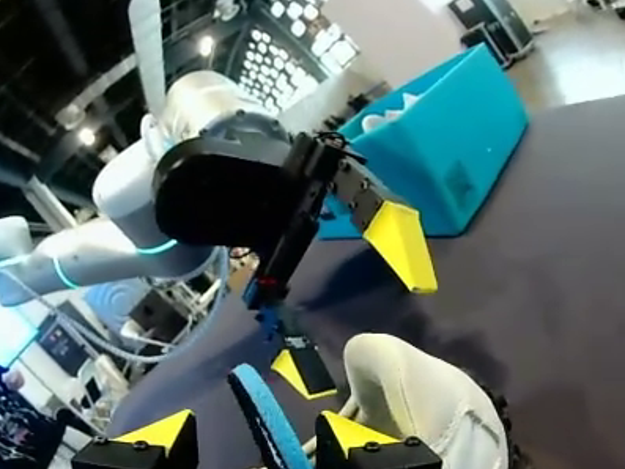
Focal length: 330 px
(1) Judge whether the blue insole at (292, 457) lies more than 0.16 metres away from the camera. Write 1 for yes and 0 for no.
Solution: 0
(2) Can you tell how far the spot at pixel (534, 194) is from the camera?
Solution: It's roughly 0.30 metres from the lens.
(3) In three-dimensional space, how far apart are the blue insole at (292, 457) and the spot at pixel (534, 194)?
Solution: About 0.35 metres, straight-line.
(4) What's the camera depth reading for the spot at pixel (48, 328)?
Solution: Depth: 3.39 metres.
